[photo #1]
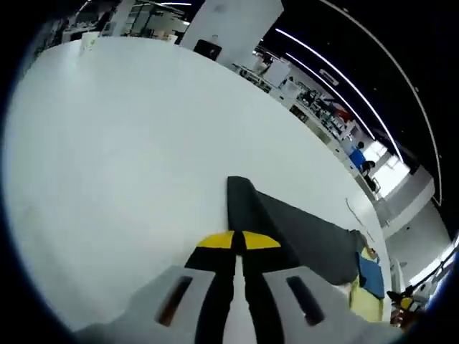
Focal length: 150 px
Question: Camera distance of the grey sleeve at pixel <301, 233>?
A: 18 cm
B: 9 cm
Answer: A

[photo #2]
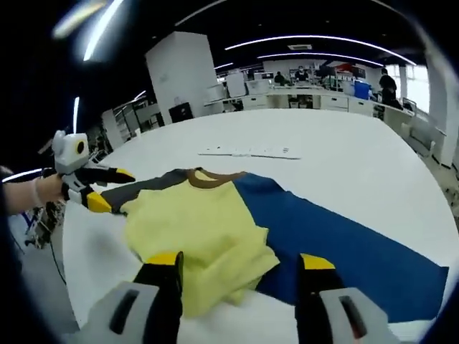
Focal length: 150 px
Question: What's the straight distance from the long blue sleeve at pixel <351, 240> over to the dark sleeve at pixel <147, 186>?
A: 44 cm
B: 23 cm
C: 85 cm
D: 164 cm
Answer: A

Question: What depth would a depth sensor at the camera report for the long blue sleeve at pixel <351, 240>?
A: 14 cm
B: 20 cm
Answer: A

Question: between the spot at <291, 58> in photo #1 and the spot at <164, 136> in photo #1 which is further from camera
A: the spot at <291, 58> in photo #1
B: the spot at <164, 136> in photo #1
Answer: A

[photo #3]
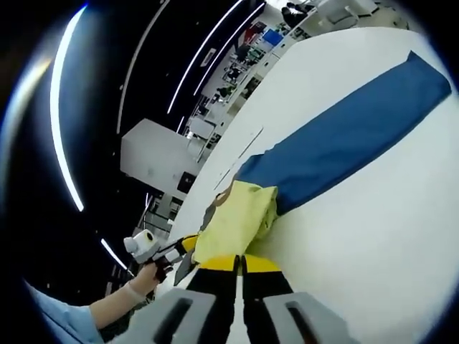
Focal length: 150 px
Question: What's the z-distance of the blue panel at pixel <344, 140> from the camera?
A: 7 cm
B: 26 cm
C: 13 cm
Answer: C

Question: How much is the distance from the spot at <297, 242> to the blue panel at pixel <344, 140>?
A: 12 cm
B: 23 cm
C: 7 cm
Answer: A

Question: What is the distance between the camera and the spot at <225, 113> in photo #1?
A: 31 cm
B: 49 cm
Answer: A

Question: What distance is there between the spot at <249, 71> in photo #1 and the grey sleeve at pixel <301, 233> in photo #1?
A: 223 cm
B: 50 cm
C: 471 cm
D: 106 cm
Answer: A

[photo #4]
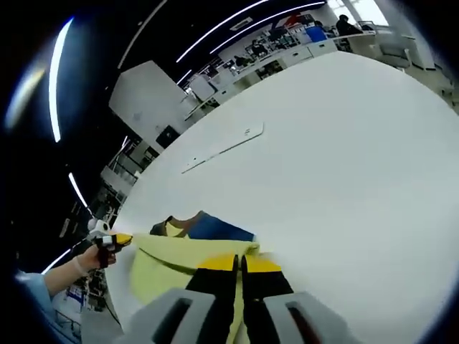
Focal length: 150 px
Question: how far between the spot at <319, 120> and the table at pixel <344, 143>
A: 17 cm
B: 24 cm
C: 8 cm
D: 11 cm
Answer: C

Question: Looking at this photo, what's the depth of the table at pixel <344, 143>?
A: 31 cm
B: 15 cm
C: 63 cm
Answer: B

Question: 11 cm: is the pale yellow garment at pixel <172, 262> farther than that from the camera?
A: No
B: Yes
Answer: B

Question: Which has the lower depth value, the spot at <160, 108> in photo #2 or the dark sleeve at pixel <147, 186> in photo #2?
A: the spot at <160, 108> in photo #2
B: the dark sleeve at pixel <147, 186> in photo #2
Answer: B

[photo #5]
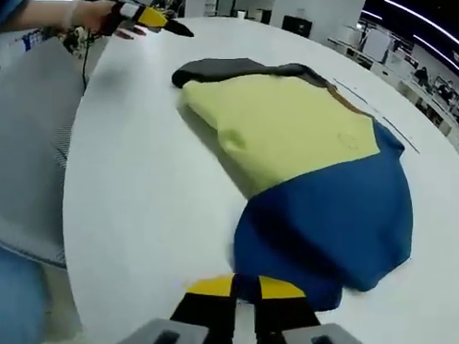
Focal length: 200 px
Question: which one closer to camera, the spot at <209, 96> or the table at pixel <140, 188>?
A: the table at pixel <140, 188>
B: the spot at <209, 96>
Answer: A

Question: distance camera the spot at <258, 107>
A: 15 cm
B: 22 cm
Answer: B

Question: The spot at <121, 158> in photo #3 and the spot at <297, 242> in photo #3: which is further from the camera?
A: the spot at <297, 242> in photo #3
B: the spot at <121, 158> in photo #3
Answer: B

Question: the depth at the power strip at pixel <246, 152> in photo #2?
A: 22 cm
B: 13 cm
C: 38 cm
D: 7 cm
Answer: C

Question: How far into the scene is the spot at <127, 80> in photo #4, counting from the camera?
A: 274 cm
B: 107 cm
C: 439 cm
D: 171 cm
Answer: D

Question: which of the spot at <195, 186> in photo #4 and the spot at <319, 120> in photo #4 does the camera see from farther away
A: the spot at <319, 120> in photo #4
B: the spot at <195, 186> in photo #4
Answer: B

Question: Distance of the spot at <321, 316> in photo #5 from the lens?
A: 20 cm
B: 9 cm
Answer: B

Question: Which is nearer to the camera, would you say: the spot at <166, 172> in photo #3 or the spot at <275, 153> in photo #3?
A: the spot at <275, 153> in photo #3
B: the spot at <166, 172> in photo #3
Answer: A

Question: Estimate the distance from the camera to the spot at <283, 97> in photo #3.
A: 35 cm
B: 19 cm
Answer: A

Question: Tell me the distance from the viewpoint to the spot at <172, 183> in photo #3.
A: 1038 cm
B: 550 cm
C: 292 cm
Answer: C

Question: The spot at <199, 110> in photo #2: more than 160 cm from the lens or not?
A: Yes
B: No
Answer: A

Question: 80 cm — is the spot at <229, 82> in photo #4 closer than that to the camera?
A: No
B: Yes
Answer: A

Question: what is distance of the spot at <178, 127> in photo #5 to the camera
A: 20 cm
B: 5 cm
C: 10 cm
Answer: A

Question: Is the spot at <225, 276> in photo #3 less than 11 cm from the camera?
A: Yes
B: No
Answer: A

